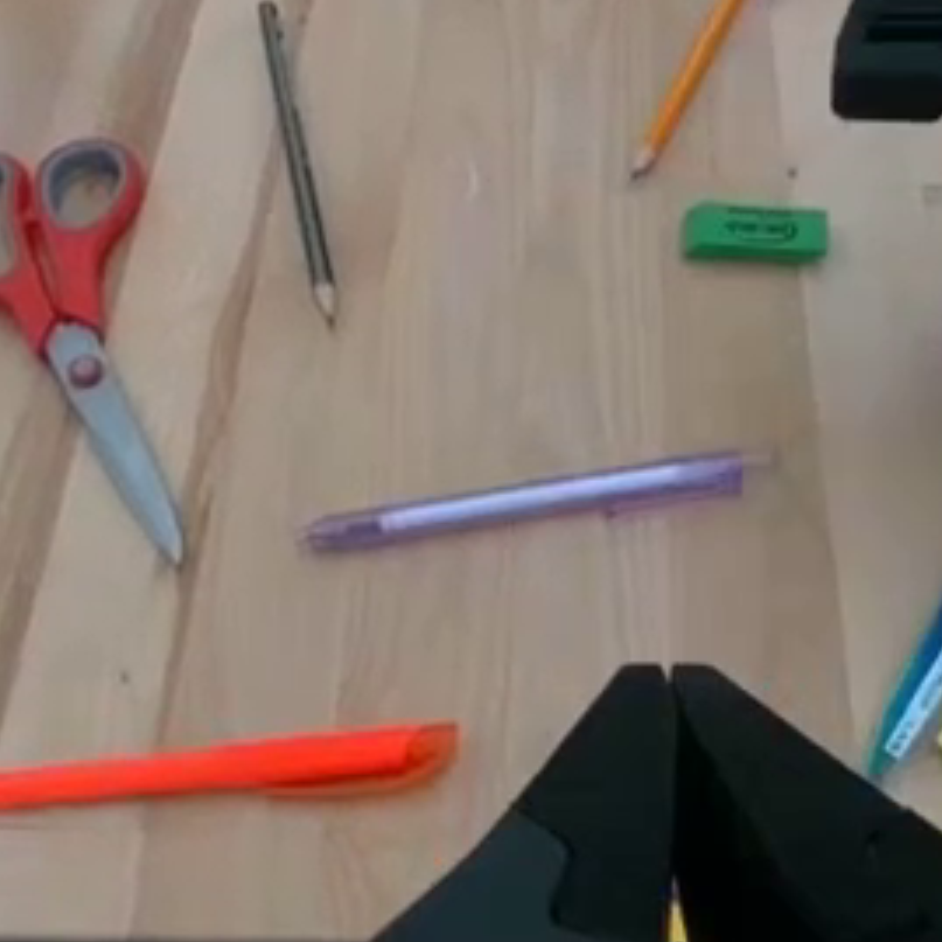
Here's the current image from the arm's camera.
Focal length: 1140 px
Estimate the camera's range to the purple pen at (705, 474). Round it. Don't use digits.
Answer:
Thirty-four centimetres.
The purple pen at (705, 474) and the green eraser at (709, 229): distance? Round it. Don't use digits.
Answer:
Ten centimetres.
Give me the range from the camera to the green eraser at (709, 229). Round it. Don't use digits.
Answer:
Thirty-nine centimetres.
